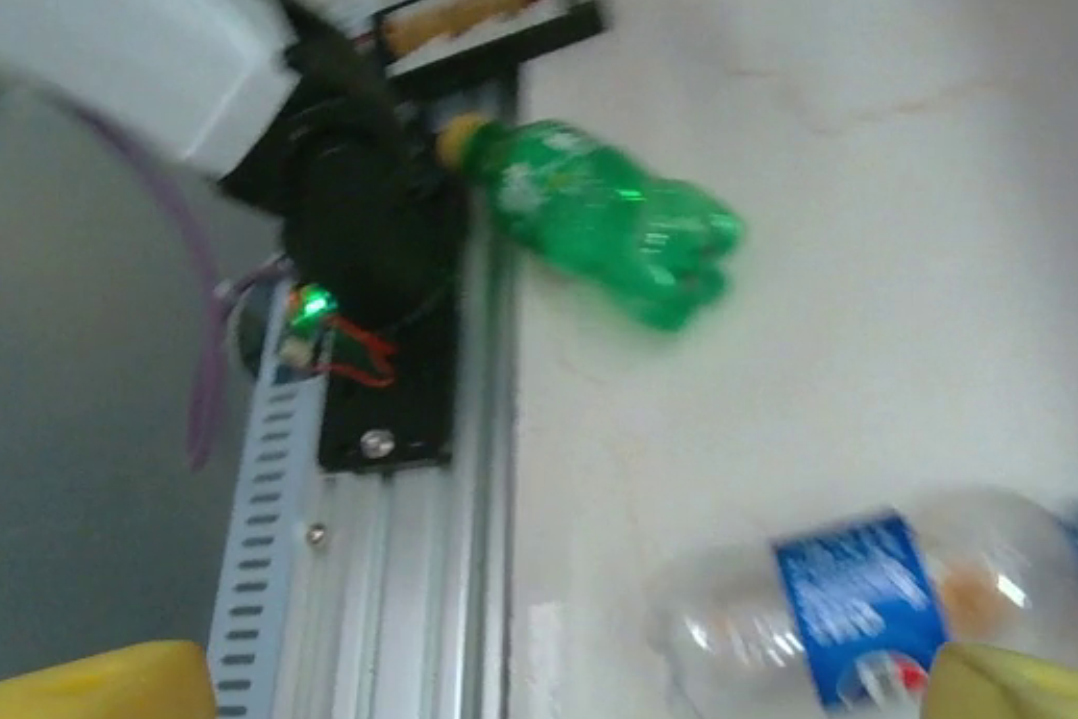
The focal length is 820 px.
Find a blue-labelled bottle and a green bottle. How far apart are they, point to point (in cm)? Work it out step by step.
Blue-labelled bottle: pixel (895, 603), depth ≈ 24.2 cm
Green bottle: pixel (603, 228), depth ≈ 34.4 cm
Difference in the image plane ≈ 15.5 cm
Depth difference = 34.4 - 24.2 = 10.2 cm
Total distance = √(difference in the image plane² + depth difference²) = √(15.5² + 10.2²) = 18.6 cm
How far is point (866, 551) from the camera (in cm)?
25.3
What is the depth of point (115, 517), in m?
0.434
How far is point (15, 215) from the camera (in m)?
0.586
